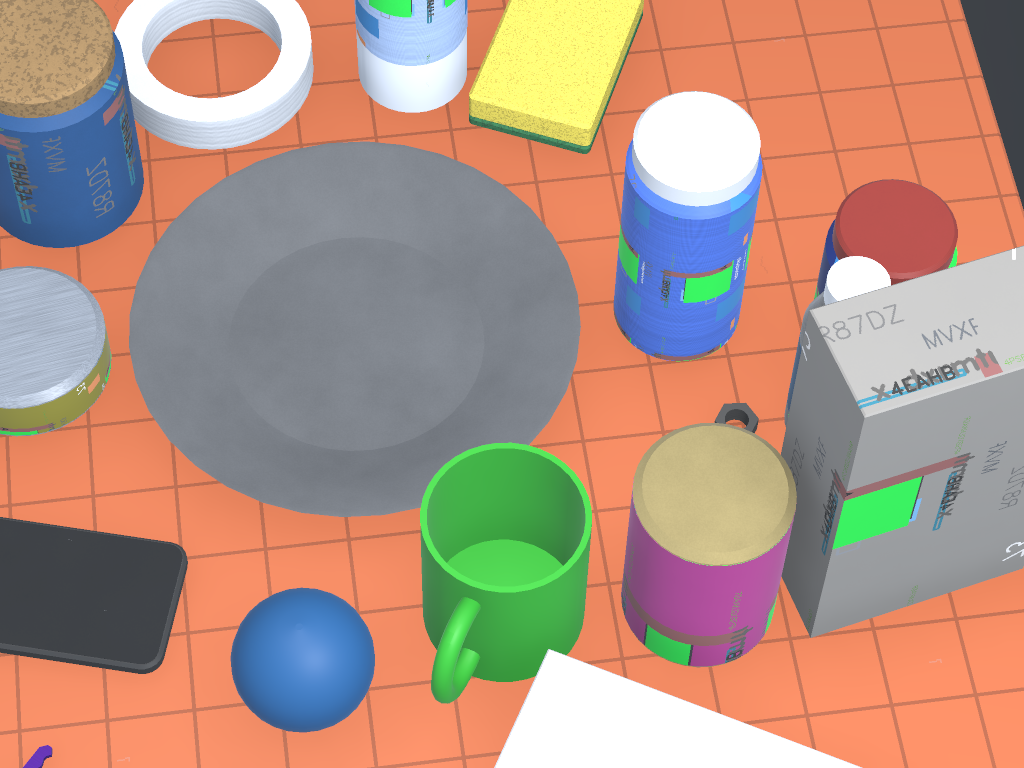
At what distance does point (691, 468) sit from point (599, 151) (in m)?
0.288

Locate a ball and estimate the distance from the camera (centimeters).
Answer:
(302, 660), 117.5 centimeters

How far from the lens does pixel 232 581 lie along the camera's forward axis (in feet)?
4.159

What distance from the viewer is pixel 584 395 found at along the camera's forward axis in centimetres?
132.8

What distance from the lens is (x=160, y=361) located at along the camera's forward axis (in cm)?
131.4

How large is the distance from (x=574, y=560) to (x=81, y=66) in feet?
1.153

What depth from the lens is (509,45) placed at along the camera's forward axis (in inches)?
55.84

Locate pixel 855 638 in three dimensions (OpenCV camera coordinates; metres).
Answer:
(0.165, 0.122, 1.256)

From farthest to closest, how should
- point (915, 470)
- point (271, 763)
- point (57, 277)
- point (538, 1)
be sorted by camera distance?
point (538, 1), point (57, 277), point (271, 763), point (915, 470)

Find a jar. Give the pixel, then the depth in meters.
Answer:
(686,225), 1.234 meters

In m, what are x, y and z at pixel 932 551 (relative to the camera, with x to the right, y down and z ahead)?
(0.197, 0.078, 1.222)

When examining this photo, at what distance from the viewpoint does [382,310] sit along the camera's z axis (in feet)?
4.426

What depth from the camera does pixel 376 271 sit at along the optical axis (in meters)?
1.362

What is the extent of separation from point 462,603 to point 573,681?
6.8 cm

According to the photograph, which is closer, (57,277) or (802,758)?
(802,758)

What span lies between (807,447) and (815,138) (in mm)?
297

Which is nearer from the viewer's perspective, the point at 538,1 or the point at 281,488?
the point at 281,488

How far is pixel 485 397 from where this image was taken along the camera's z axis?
1.317m

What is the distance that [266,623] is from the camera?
1.185 metres
